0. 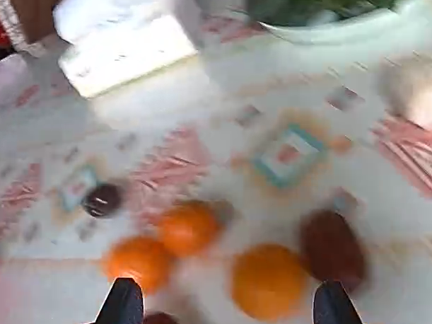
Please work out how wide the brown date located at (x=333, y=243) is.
2.8 cm
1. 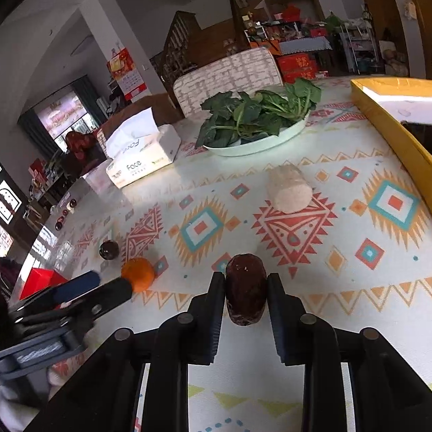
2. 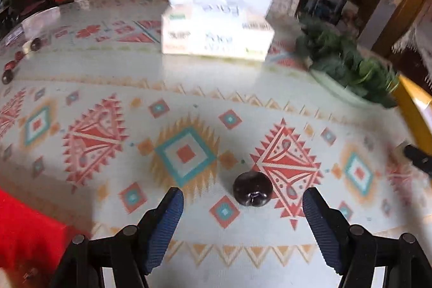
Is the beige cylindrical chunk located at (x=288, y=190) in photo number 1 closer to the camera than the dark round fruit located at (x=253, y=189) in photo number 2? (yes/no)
No
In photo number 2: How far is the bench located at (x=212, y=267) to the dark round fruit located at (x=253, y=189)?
6.5 cm
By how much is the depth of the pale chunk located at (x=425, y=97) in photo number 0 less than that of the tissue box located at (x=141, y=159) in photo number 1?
11.2 cm
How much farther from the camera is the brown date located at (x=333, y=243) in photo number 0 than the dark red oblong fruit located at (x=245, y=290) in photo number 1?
8.0 cm
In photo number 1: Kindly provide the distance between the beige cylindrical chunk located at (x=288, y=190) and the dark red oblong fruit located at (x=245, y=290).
8.6 cm
